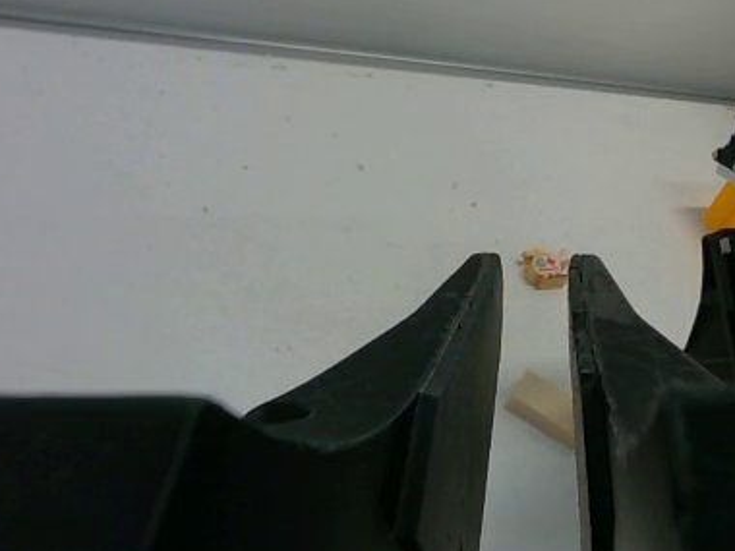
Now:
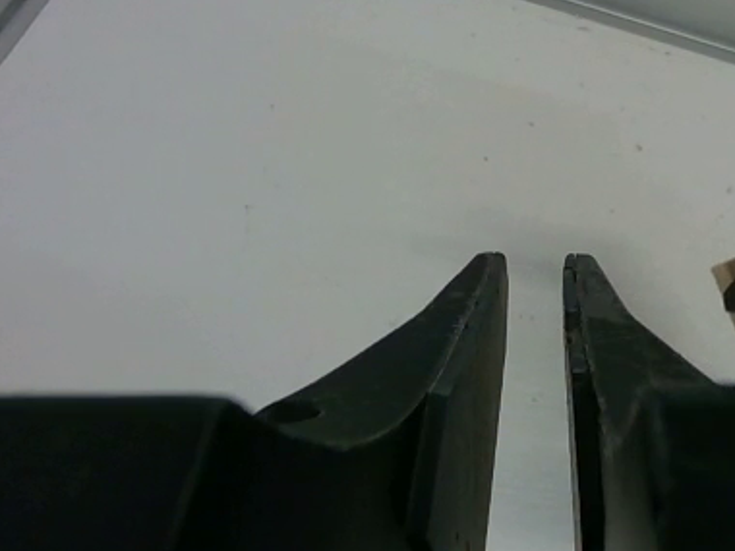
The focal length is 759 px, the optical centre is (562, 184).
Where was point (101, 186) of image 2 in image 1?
out of view
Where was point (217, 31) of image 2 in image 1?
out of view
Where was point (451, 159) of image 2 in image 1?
[167, 217]
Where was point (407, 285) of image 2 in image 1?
[148, 350]
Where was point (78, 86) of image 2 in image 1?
out of view
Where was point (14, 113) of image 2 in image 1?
out of view
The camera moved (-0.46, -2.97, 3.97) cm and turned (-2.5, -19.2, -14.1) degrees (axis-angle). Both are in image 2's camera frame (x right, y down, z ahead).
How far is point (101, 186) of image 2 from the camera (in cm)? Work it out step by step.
Same point in image 1: out of view, so can't triangulate
Estimated depth ≈ 46.0 cm
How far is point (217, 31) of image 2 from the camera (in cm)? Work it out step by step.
Same point in image 1: out of view, so can't triangulate
Estimated depth ≈ 56.9 cm
